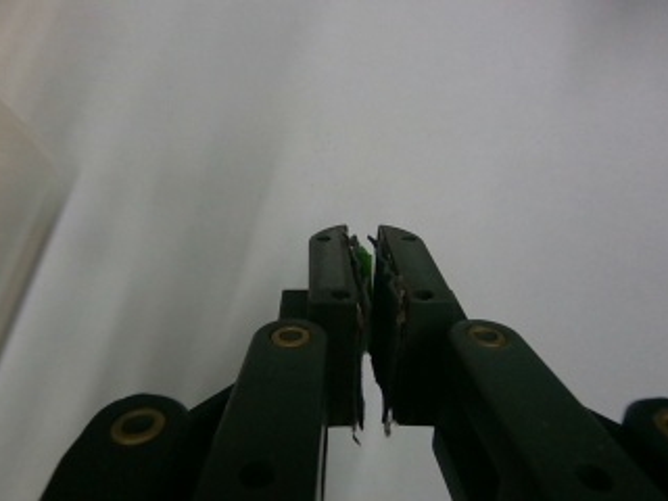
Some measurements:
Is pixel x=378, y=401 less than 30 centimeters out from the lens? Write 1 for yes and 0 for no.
1
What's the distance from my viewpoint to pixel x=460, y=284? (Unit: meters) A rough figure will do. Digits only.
0.15
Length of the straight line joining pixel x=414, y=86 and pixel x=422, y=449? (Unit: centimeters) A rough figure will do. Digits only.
13
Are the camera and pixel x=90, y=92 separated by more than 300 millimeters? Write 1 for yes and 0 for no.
0
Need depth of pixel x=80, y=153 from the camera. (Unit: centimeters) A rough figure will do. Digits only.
16
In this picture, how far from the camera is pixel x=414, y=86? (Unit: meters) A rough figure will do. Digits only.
0.18
